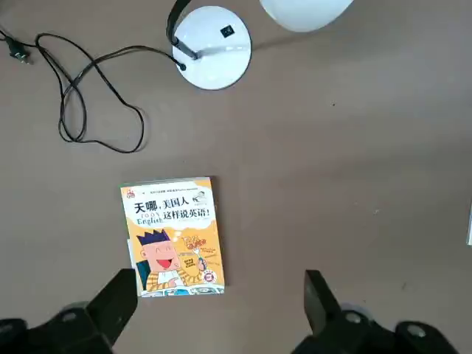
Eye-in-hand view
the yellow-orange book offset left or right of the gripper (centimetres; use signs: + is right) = -12.7
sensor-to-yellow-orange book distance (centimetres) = 55.9
